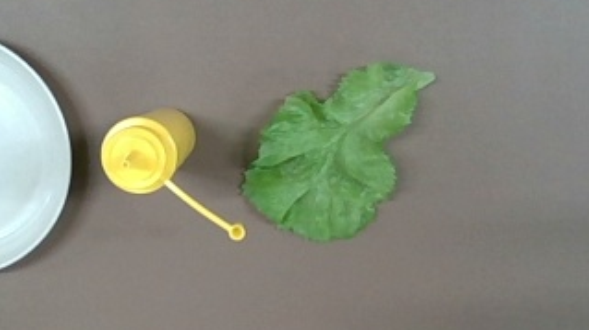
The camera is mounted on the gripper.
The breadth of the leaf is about ten centimetres.
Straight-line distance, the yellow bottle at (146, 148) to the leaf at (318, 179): nineteen centimetres.
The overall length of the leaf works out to fourteen centimetres.
